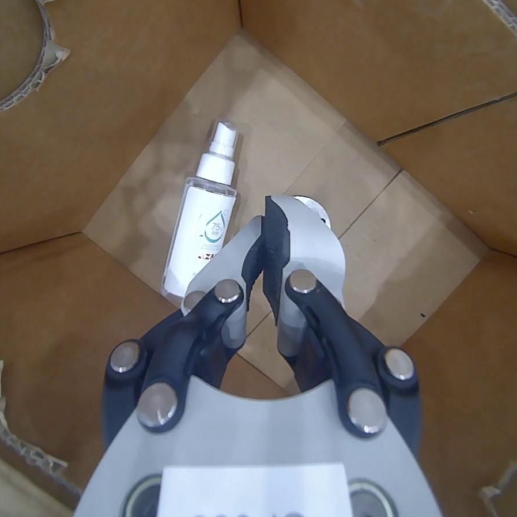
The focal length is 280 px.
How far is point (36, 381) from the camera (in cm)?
12.1
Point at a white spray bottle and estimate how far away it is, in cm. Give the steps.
Pixel: (207, 202)
Endpoints: (180, 208), (229, 220)
Apparent size = √((229 − 180)² + (220 − 208)²) = 50 px
Actual size ≈ 3.5 cm
Distance from the camera = focal length × actual size ÷ apparent size = 280 × 3.5 ÷ 50 = 19.6 cm
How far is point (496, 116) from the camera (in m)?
0.111
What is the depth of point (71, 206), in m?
0.188
